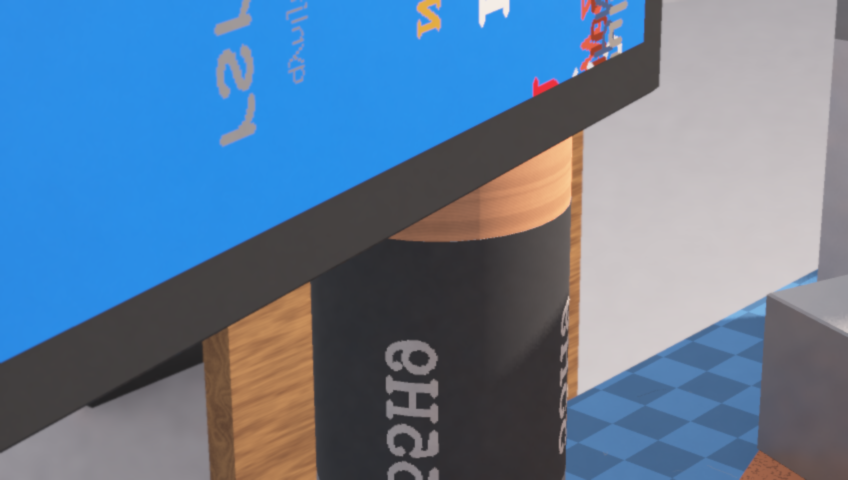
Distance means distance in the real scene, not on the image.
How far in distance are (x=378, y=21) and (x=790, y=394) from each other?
0.864 ft

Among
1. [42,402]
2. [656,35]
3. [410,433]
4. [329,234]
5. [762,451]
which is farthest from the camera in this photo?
[762,451]

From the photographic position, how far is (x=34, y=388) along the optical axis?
0.709 feet

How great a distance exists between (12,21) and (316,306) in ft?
0.681

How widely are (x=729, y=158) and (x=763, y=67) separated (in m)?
0.605

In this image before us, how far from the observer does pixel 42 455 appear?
210.3 cm

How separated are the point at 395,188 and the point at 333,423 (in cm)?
13.9

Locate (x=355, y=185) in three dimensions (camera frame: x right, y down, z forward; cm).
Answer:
(-1.0, -0.8, 26.7)

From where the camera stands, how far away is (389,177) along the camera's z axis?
0.906 feet

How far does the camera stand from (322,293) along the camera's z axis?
39.9cm

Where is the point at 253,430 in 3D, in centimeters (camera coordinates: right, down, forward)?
(-15.4, 17.2, 165.4)

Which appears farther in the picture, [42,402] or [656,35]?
[656,35]

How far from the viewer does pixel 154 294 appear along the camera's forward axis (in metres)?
0.232

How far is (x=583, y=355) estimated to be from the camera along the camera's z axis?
2352 millimetres

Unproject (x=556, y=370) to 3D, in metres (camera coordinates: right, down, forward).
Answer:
(0.029, 0.029, 0.406)

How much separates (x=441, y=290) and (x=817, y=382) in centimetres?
14.5

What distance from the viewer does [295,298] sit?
165.5cm

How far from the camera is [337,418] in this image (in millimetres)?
405

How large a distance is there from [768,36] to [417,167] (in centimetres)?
370.4

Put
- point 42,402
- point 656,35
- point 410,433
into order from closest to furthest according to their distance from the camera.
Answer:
point 42,402 → point 656,35 → point 410,433

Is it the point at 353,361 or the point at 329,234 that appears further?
the point at 353,361

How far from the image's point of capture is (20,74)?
0.204 meters

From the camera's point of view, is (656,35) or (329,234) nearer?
(329,234)
